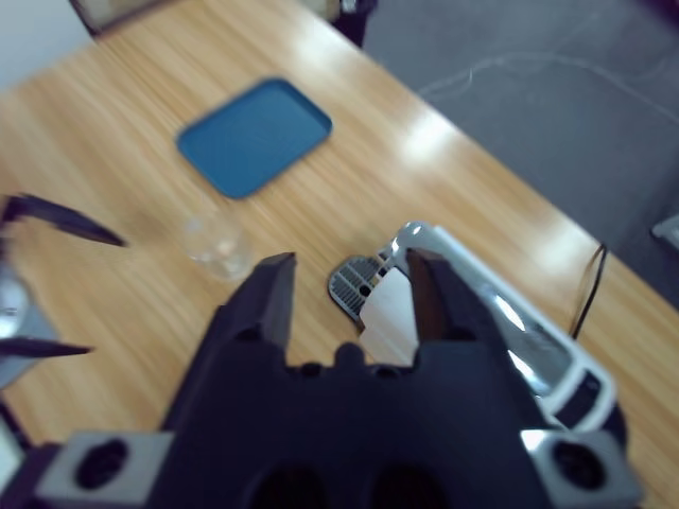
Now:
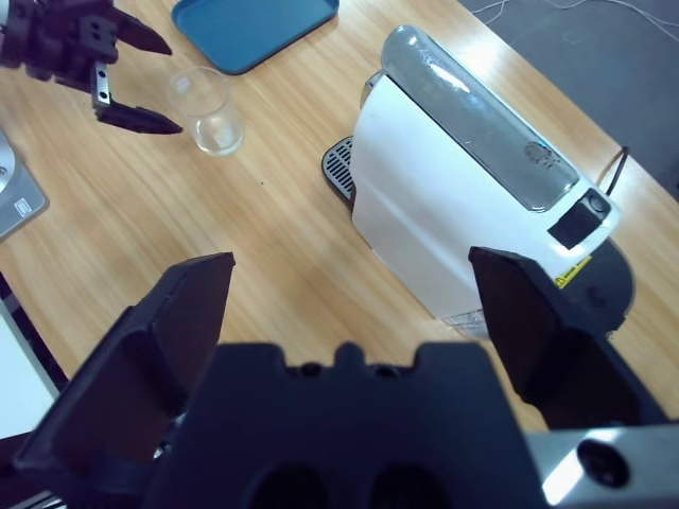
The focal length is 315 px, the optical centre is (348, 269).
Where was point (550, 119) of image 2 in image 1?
[531, 220]
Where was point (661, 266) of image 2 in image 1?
[649, 356]
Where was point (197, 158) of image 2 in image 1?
[208, 285]
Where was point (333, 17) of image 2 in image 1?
[327, 138]
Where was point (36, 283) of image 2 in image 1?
[50, 426]
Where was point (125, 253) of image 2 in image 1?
[138, 389]
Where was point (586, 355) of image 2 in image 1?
on the gripper
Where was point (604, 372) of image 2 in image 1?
on the gripper
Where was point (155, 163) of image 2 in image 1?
[166, 292]
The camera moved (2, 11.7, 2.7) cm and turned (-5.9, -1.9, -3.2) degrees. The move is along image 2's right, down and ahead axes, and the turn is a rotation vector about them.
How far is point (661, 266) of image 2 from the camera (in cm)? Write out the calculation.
In image 1: (649, 356)
Lens distortion: too large to triangulate
Estimated depth ≈ 45.1 cm
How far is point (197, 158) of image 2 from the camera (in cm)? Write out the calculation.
In image 1: (208, 285)
Lens distortion: small
With the camera's turn undone = (208, 285) rotated by (5.9, 1.9, 3.2) degrees = (220, 245)
Disparity in y = 245 - 158 = 87 px
Pixels from centre = 245 - 269 = -24 px
Depth = (focal length × move down - pixels from centre × move ahead) / disparity = (315 × 11.7 - (-24) × 2.7) / 87 = (3685.5 - (-64.8)) / 87 = 3750.3 / 87 = 43.1 cm
